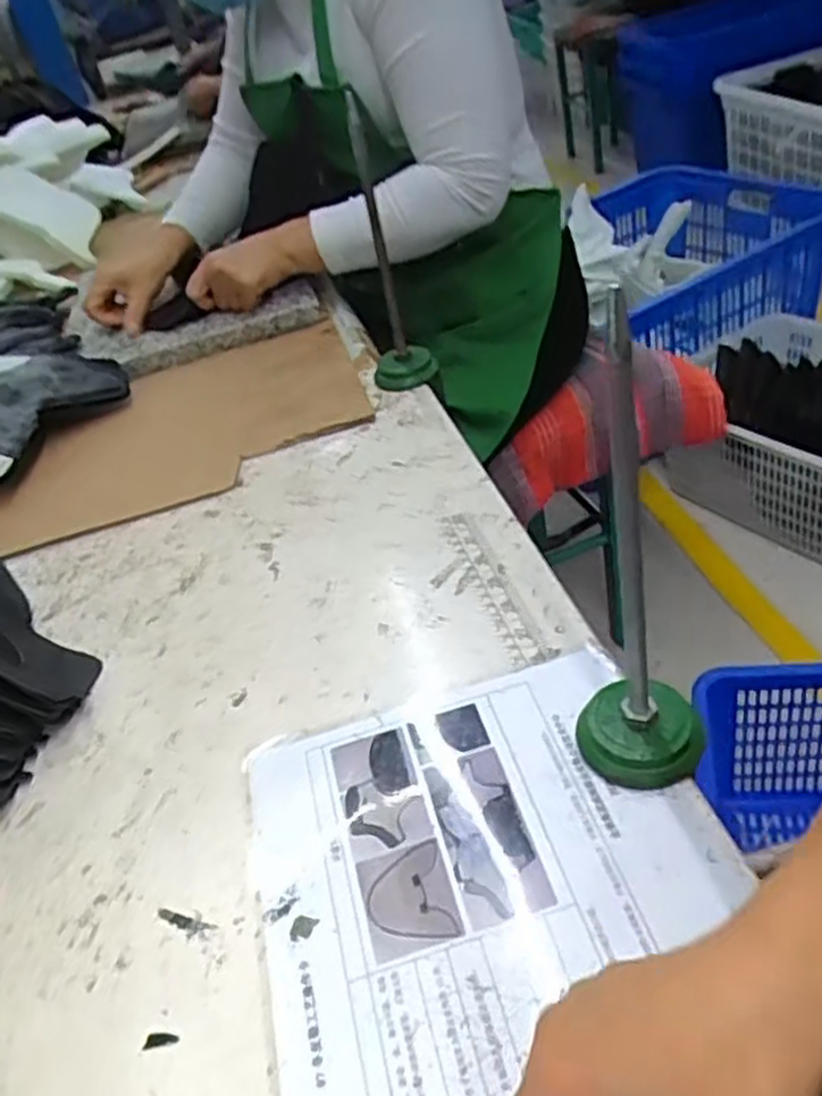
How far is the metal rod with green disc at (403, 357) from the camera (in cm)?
71.6
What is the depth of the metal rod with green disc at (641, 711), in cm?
34.5
